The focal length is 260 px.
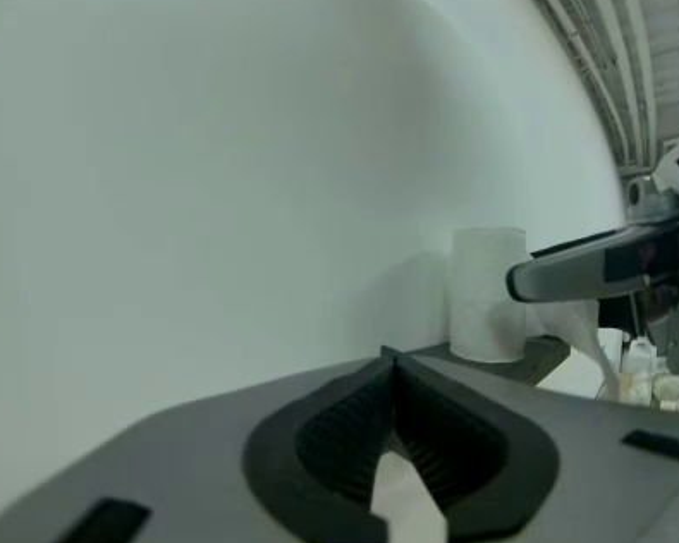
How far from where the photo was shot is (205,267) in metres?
0.137

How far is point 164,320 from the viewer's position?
0.127 meters

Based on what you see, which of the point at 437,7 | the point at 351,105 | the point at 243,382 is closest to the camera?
the point at 243,382

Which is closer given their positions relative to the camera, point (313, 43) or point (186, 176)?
point (186, 176)

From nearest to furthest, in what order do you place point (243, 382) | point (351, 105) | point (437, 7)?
point (243, 382), point (351, 105), point (437, 7)

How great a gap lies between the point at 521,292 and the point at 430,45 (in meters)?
0.292

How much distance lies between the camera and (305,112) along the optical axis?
0.522 feet

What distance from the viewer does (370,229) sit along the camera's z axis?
185 millimetres

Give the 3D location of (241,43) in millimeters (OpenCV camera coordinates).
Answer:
(-74, -149, 135)

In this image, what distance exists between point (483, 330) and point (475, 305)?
2.0cm

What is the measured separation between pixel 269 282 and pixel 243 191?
0.178ft

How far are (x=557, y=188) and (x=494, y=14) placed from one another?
417 millimetres

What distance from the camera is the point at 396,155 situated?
0.644 ft

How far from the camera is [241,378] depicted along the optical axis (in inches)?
5.71

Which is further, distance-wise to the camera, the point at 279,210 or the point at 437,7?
the point at 437,7

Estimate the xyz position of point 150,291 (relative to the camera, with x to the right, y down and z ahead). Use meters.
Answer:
(-0.097, 0.012, 0.124)

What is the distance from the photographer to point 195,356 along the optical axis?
13.4cm

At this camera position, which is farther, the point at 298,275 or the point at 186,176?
the point at 298,275

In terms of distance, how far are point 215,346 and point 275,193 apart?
9.3 centimetres

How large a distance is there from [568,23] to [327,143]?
1.559 metres

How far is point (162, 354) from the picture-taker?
12.6cm

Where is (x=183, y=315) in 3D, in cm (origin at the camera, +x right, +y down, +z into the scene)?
(-8.2, 2.4, 13.1)

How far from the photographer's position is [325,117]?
16.6 cm
